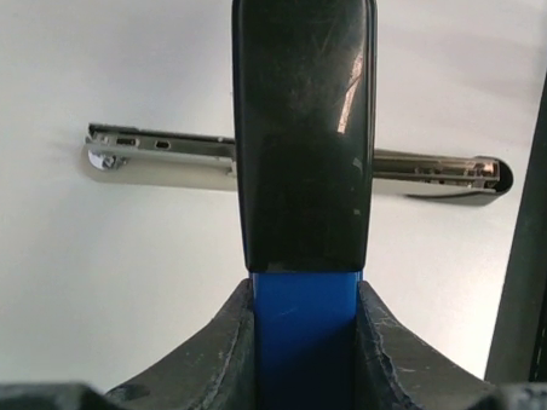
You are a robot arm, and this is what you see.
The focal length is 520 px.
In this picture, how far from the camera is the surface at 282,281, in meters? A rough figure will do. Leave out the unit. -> 0.11
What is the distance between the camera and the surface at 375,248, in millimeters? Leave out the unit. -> 343
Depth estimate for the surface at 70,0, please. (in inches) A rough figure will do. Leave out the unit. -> 17
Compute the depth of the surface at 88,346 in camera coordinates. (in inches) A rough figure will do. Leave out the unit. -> 13
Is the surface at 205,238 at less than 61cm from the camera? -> Yes.
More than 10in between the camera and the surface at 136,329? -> Yes.
